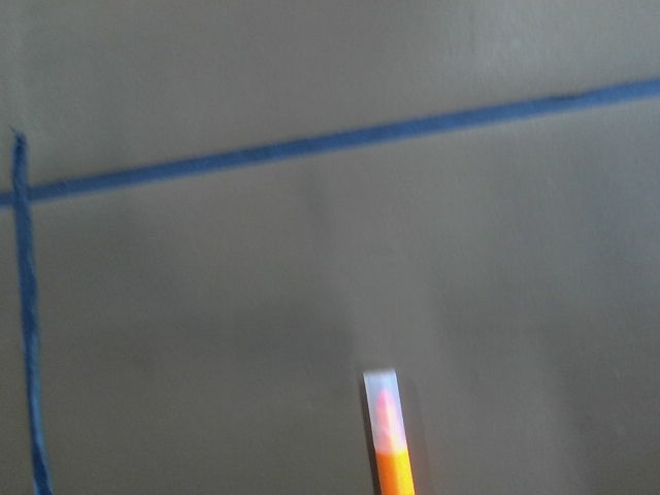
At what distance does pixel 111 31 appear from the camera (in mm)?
238

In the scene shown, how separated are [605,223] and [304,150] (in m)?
0.147

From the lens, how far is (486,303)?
22.8 cm

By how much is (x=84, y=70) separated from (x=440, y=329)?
0.217 m

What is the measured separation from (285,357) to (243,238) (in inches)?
2.39

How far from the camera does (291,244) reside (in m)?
0.233

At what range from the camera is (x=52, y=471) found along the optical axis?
0.775 ft

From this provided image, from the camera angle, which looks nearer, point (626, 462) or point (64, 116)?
point (626, 462)

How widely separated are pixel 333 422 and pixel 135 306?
11.1 centimetres

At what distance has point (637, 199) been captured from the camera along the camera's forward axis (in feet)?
0.737

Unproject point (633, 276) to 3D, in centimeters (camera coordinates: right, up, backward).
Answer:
(14.2, -1.2, -22.4)

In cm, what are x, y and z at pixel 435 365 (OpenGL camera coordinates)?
(5.0, -5.5, -22.7)

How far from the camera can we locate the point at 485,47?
23.2 centimetres

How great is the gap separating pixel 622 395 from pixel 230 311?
18.7 centimetres

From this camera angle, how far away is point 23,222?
235mm

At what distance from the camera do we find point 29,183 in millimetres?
238

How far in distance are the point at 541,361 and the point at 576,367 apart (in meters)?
0.016

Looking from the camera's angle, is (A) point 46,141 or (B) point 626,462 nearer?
(B) point 626,462

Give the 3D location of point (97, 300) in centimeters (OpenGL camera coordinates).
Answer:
(-11.4, -2.5, -23.4)

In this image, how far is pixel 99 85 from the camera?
9.39 inches
